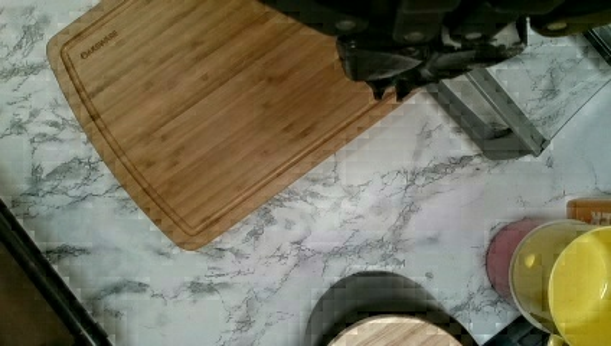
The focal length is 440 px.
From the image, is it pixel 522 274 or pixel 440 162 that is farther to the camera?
pixel 440 162

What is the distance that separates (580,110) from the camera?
0.514 metres

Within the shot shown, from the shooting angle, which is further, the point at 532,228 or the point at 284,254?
the point at 284,254

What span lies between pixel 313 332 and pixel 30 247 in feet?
0.946

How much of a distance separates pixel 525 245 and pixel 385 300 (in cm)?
16.3

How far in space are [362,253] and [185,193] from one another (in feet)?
0.697

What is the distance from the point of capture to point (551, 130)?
512mm

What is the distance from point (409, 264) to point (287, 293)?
14.4cm

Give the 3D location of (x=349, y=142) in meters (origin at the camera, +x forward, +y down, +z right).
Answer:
(0.514, -0.031, 0.043)

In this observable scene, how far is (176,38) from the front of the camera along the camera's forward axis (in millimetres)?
509

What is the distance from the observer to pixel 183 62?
19.99 inches

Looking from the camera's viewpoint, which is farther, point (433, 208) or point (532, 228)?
point (433, 208)

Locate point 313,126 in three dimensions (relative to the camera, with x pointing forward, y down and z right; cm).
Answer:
(49.9, -4.8, 0.1)

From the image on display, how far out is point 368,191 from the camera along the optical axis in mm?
512

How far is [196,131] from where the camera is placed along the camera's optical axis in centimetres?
50.3

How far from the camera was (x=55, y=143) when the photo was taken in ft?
1.691

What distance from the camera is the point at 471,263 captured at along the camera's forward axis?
1.663ft
